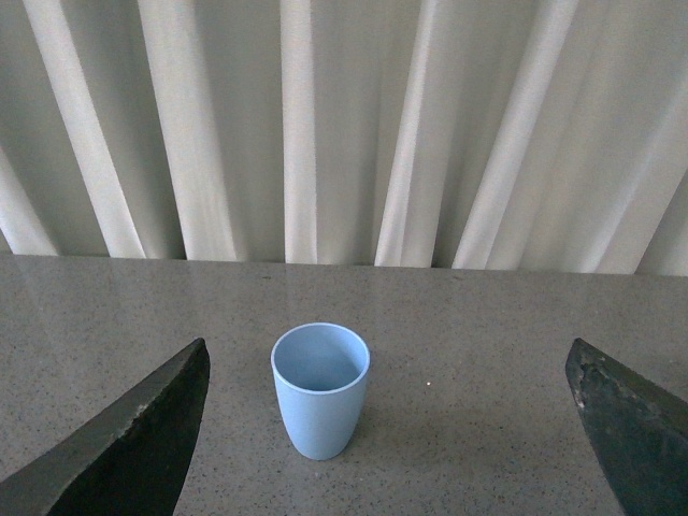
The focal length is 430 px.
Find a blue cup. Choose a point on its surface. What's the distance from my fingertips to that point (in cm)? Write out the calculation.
Where the fingertips would meet: pixel (381, 354), depth ≈ 10.2 cm
Blue cup: pixel (320, 359), depth ≈ 39.2 cm
Ahead = object depth - fingertip depth = 39.2 - 10.2 = 29.0 cm
Right of the fingertips ≈ -3.0 cm
Down from the fingertips ≈ 6.5 cm
Total distance = √(ahead² + right² + down²) = √(29.0² + (-3.0)² + 6.5²) = 29.9 cm
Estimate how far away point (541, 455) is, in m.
0.384
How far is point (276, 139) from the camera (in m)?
0.573
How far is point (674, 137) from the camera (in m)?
0.532
